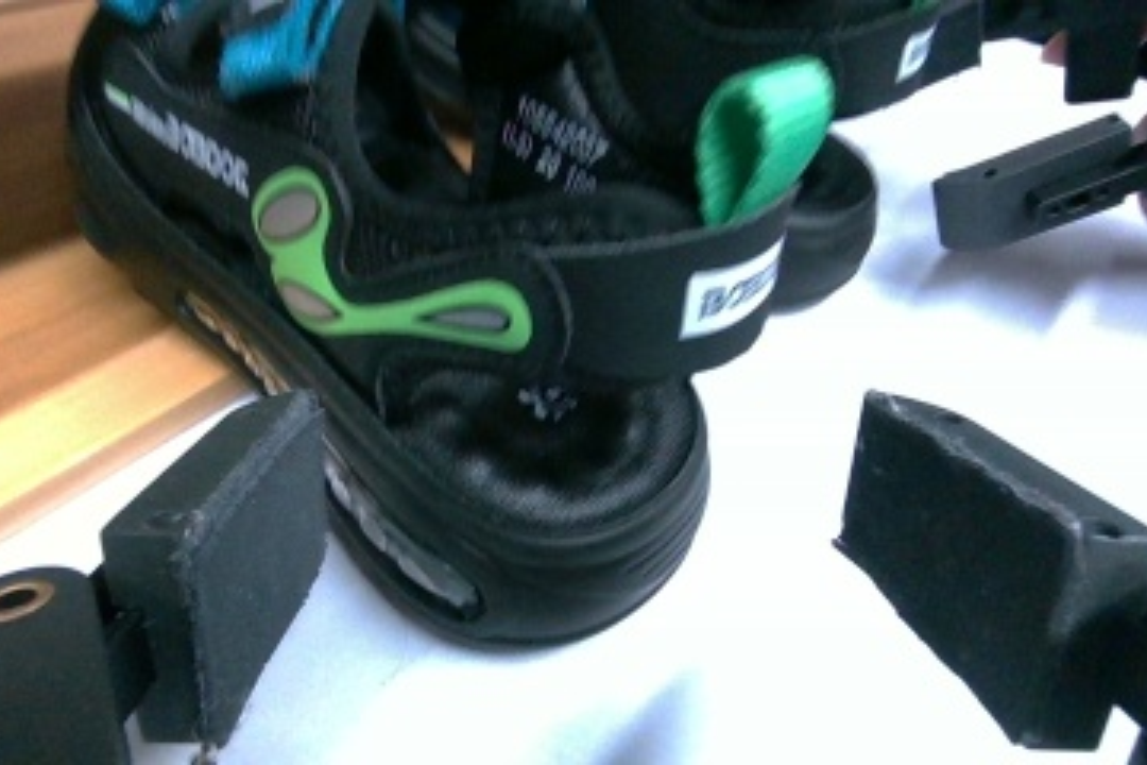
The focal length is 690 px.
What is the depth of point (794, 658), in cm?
13.5
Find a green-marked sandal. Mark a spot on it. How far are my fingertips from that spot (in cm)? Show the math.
Where the fingertips would meet: at (584, 428), depth ≈ 11.4 cm
Green-marked sandal: at (495, 326), depth ≈ 10.2 cm
Ahead = object depth − fingertip depth = 10.2 − 11.4 = -1.2 cm
Right of the fingertips ≈ -1.4 cm
Down from the fingertips ≈ -1.6 cm
Straight-line distance = √(ahead² + right² + down²) = √((-1.2)² + (-1.4)² + (-1.6)²) = 2.4 cm
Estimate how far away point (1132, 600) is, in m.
0.06
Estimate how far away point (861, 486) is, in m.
0.09
